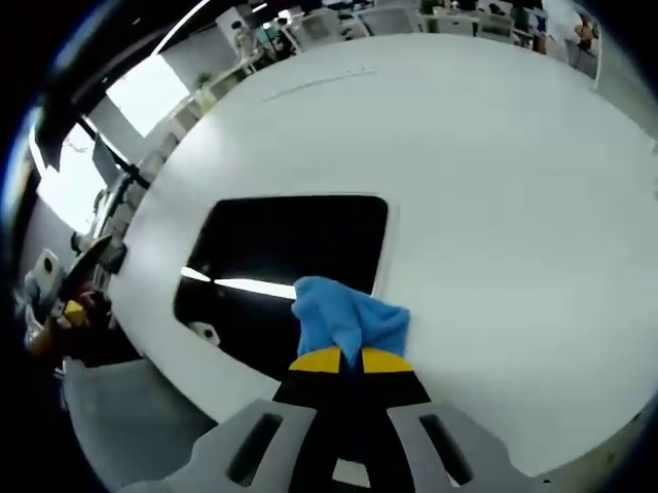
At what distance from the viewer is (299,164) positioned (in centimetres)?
23.3

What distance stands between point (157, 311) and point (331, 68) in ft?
2.053

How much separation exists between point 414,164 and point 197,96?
4.328 meters

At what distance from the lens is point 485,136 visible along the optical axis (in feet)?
0.572

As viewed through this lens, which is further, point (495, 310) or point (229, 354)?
point (229, 354)

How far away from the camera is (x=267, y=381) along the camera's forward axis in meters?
0.135

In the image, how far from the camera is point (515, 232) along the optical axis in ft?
0.416

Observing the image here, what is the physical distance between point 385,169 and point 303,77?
45.6cm

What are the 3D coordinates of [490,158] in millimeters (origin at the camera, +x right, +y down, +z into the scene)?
(150, -90, 161)

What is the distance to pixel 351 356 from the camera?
9.6 cm

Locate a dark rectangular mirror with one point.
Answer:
[279,259]

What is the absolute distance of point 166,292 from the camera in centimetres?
22.3

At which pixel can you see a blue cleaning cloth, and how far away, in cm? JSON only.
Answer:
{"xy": [344, 320], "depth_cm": 10.8}

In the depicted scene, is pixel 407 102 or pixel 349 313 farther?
pixel 407 102

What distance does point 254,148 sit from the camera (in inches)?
11.58

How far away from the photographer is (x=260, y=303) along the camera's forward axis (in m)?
0.162

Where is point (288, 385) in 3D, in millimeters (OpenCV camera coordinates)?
(-19, 53, 70)

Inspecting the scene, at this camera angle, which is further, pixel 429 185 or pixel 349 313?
pixel 429 185

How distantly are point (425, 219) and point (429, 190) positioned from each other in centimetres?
3.0
